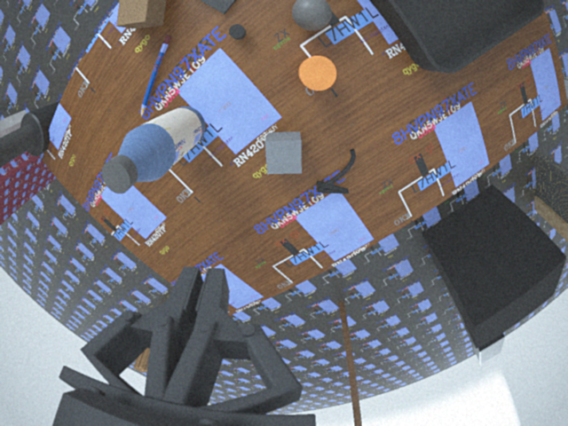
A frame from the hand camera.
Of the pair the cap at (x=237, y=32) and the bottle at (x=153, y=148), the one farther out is the cap.
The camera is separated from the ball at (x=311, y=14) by 0.192 m.
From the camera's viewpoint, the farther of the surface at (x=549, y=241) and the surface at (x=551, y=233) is the surface at (x=551, y=233).
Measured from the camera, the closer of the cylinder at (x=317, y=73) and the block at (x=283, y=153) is the cylinder.
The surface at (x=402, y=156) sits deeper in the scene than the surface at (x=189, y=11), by 0.102 m.
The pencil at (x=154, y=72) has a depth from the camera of 0.252 m.
